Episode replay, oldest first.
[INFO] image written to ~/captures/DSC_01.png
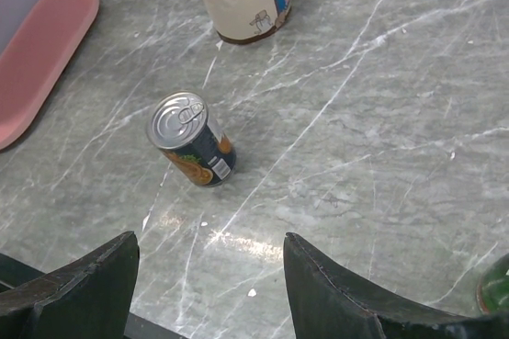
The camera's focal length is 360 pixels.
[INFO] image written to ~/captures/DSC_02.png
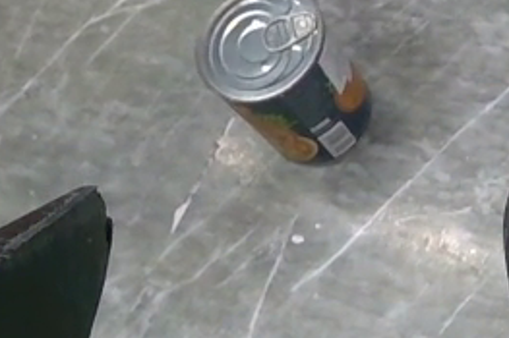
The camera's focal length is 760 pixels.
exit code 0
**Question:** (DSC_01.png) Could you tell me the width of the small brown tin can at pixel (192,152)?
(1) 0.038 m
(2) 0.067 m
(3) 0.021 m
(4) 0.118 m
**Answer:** (2) 0.067 m

